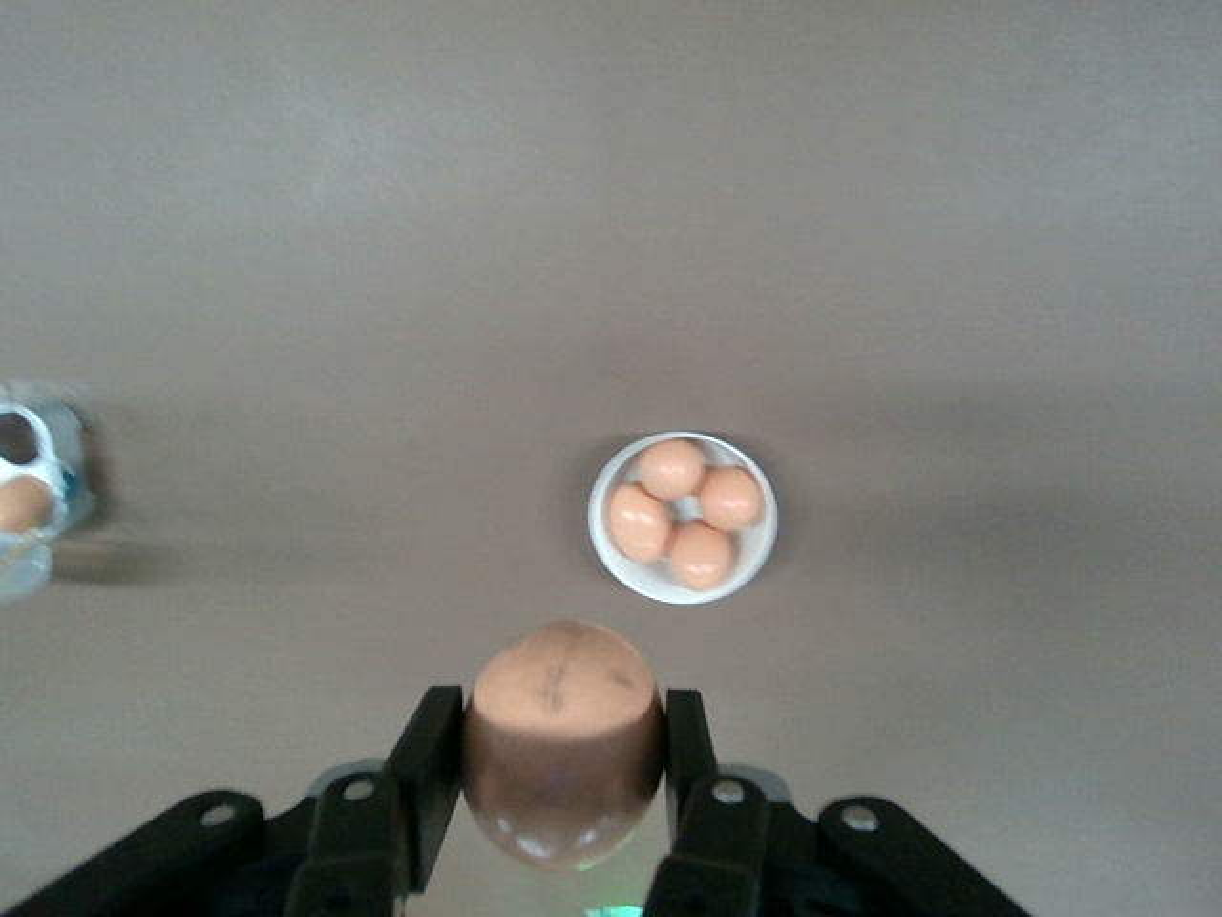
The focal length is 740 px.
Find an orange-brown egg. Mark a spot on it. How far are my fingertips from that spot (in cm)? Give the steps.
Where the fingertips would meet: at (567, 730), depth ≈ 16.4 cm
Orange-brown egg: at (566, 736), depth ≈ 14.1 cm
Forward = object depth - fingertip depth = 14.1 - 16.4 = -2.3 cm
Right of the fingertips ≈ 0.1 cm
Down from the fingertips ≈ -0.7 cm
Total distance = √(forward² + right² + down²) = √((-2.3)² + 0.1² + (-0.7)²) = 2.4 cm
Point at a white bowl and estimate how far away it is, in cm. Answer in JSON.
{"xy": [611, 566], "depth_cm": 50.1}
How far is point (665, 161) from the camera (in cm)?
46.4
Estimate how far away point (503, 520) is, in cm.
54.1
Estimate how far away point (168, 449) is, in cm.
54.1
